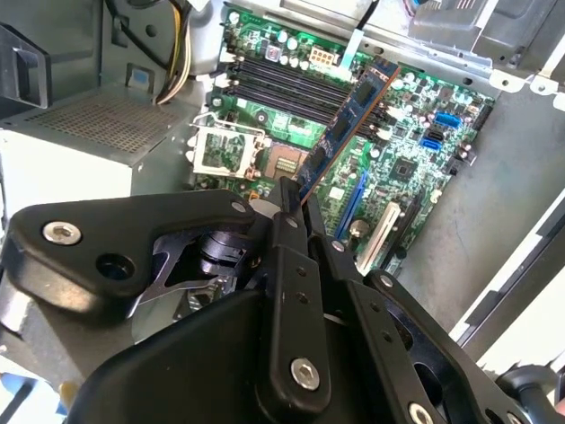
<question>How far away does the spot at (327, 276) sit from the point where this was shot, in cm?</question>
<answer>10.9 cm.</answer>
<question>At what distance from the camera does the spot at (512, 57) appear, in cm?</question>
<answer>30.3 cm.</answer>
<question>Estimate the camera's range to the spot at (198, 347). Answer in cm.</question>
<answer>6.6 cm.</answer>
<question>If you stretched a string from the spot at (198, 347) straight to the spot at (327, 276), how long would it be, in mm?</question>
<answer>52 mm.</answer>
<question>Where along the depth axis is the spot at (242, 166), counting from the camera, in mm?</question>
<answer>351 mm.</answer>
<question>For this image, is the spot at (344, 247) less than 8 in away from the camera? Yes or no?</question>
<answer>Yes.</answer>
